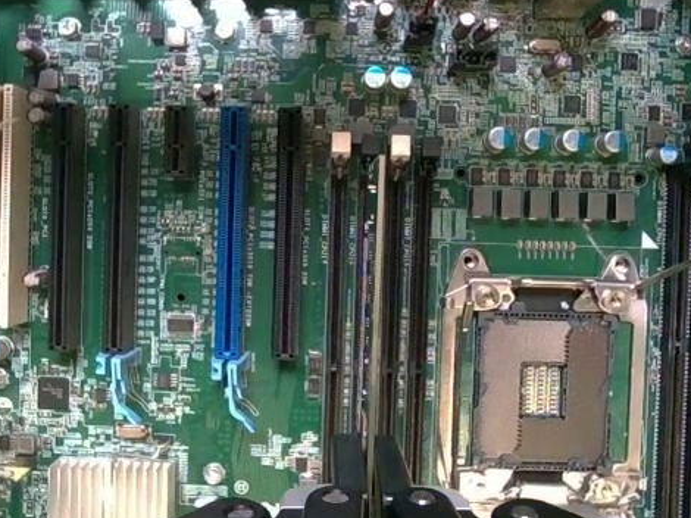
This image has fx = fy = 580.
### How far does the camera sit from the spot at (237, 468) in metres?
0.218 meters or so.

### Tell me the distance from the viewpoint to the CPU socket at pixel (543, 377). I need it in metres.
Depth: 0.219 meters.

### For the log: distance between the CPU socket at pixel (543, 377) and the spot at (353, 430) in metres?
Somewhere around 0.073 meters.

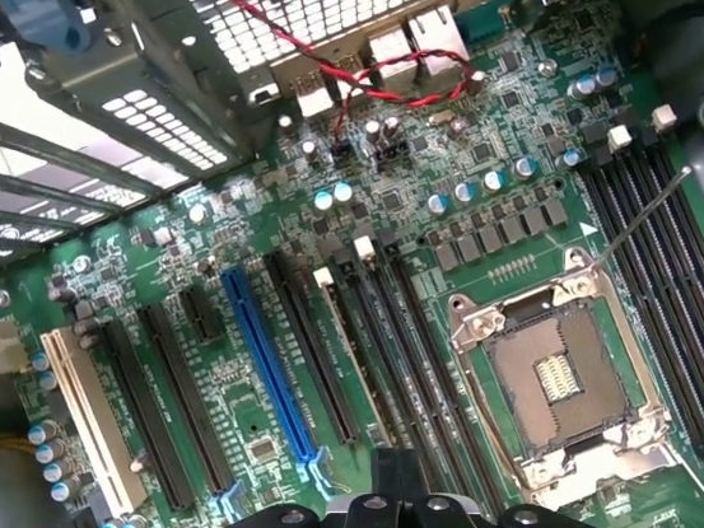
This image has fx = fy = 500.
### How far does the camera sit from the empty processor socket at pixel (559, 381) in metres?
0.221 meters or so.

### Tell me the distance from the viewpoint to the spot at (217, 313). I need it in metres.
Depth: 0.229 meters.

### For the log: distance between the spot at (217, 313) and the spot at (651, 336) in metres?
Somewhere around 0.194 meters.

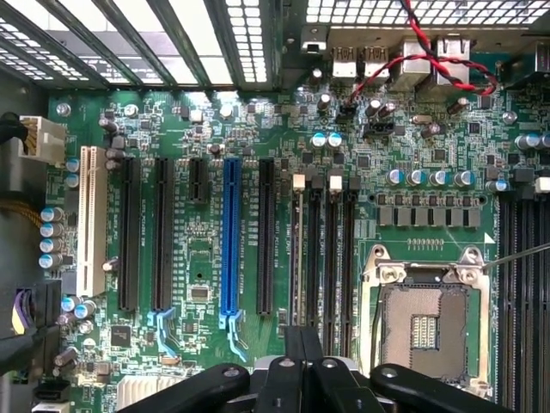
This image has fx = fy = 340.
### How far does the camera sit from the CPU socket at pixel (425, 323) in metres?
0.200 meters or so.

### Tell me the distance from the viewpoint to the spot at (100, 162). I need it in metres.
Depth: 0.194 meters.

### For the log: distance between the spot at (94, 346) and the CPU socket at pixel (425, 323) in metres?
Somewhere around 0.201 meters.

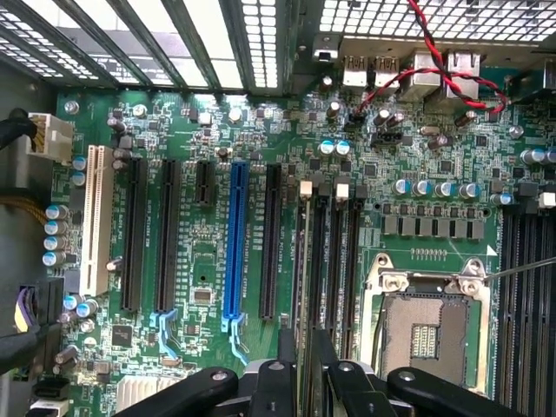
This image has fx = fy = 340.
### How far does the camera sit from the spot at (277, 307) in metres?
0.206 meters or so.

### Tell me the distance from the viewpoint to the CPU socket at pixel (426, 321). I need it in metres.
Depth: 0.204 meters.

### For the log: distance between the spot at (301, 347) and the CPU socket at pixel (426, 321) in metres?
Somewhere around 0.077 meters.

